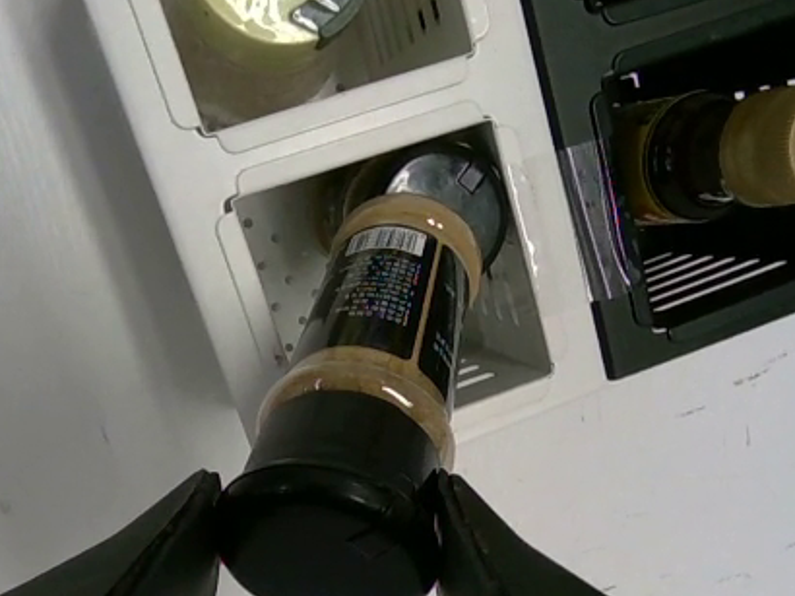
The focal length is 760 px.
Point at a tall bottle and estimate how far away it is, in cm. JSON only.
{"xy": [699, 152], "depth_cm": 20.1}
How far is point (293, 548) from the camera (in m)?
0.136
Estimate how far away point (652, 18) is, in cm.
20.6
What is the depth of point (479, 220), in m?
0.213
